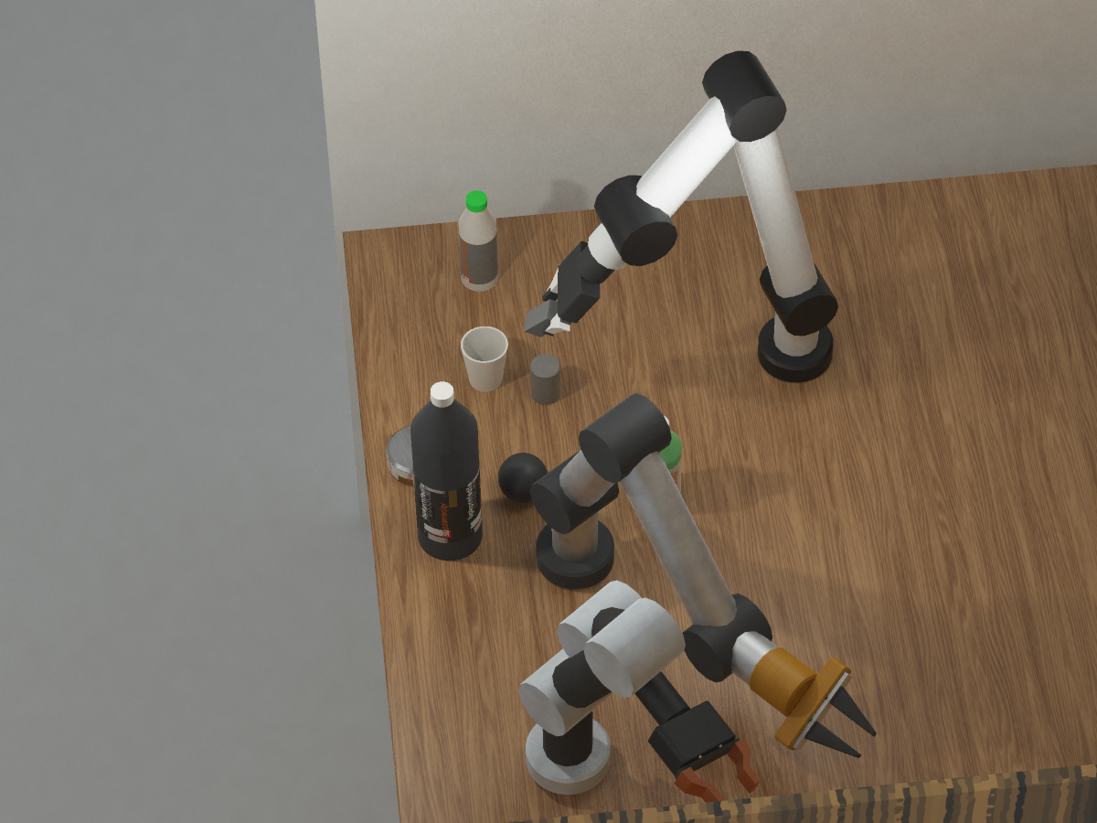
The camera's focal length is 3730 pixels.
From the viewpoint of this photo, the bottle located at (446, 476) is 4.88 m away.
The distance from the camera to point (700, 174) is 4.77 m.
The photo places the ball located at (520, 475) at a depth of 5.04 m.
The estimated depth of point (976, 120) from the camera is 5.52 m.
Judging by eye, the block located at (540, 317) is 4.94 m from the camera.
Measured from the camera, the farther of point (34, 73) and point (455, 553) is point (34, 73).
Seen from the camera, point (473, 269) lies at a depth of 5.29 m.
